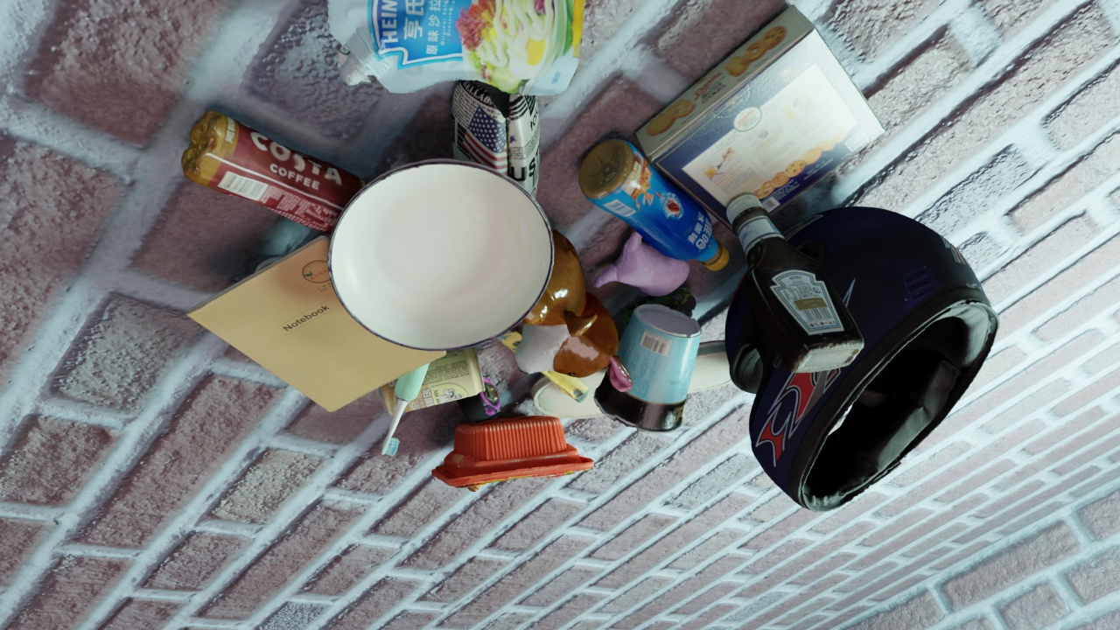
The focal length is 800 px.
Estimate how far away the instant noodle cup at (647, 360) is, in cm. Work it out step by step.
Edges: (681, 312), (627, 425)
Real span ≈ 14.3 cm
Apparent span = √((681 - 627)² + (425 - 312)²) = 125 px
Depth = focal length × real span / apparent span = 800 × 14.3 / 125 = 91.5 cm
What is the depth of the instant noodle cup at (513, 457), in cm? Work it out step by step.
Edges: (432, 474), (577, 450)
Real span ≈ 18.8 cm
Apparent span = √((577 - 432)² + (474 - 450)²) = 147 px
Depth = focal length × real span / apparent span = 800 × 18.8 / 147 = 102.3 cm
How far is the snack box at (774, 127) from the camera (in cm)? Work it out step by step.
Edges: (684, 191), (841, 64)
Real span ≈ 19.4 cm
Apparent span = √((841 - 684)² + (191 - 64)²) = 202 px
Depth = focal length × real span / apparent span = 800 × 19.4 / 202 = 76.8 cm
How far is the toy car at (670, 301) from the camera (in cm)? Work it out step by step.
Edges: (615, 321), (696, 302)
Real span ≈ 9.9 cm
Apparent span = √((696 - 615)² + (321 - 302)²) = 83 px
Depth = focal length × real span / apparent span = 800 × 9.9 / 83 = 95.4 cm
